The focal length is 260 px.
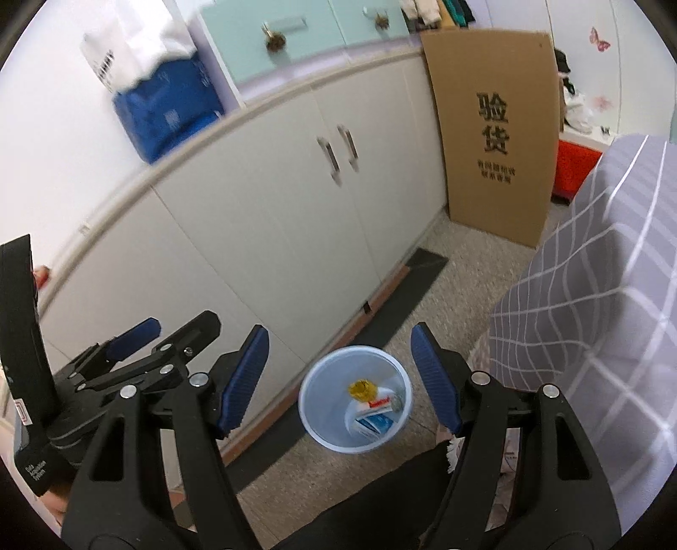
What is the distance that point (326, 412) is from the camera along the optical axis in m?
0.603

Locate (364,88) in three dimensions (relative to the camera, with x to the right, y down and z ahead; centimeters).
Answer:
(6.4, -45.0, 57.2)

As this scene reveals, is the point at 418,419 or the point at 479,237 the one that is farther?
the point at 479,237

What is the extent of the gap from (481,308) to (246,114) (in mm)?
885

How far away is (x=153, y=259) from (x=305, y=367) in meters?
0.583

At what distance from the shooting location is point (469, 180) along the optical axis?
35.96 inches

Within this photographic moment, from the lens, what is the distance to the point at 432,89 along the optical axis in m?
0.767

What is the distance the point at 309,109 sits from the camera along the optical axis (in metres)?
0.498

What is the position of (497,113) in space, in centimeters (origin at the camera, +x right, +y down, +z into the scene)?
(51.1, -47.8, 63.4)

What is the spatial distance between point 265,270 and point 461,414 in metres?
0.546

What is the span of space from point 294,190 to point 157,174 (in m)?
0.293

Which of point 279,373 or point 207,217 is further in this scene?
point 279,373

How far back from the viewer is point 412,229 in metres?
0.968

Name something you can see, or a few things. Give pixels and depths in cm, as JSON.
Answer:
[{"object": "bin", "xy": [356, 400], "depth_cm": 69.4}]

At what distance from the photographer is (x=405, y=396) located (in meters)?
0.465

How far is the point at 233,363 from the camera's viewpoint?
0.086m

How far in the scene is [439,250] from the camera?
3.406 ft

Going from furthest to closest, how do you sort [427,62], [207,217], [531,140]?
[427,62] → [531,140] → [207,217]
